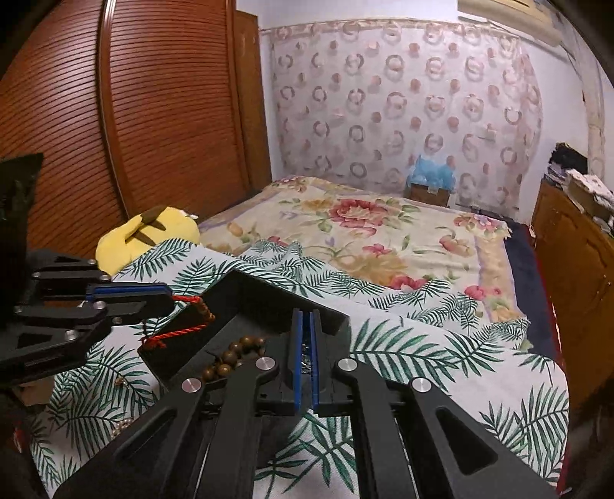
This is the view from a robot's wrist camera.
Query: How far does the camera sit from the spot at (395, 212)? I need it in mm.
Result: Approximately 1056mm.
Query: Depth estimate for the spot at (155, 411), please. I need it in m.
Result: Approximately 0.049m.
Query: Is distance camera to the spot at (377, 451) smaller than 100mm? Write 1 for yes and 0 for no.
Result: 1
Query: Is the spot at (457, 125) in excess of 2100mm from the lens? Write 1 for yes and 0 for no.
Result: 0
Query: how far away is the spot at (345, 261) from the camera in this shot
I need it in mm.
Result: Approximately 772mm.
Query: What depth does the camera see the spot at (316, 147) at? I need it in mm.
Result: Approximately 1965mm.
